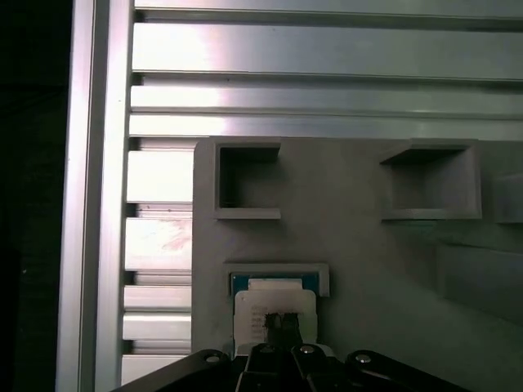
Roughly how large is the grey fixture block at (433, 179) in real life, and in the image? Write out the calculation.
True size: about 4.8 cm
Opposite edges: (386, 179), (479, 179)
Size in pixels = 479 - 386 = 93 px
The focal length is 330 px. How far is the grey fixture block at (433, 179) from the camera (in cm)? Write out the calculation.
Distance from the camera = focal length * true size / size in pixels = 330 * 4.8 / 93 = 17.0 cm
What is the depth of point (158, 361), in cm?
18.3
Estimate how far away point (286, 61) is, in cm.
19.5
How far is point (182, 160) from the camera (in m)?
0.191
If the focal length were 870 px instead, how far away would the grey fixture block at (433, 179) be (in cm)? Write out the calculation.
Distance from the camera = focal length * true size / size in pixels = 870 * 4.8 / 93 = 44.9 cm
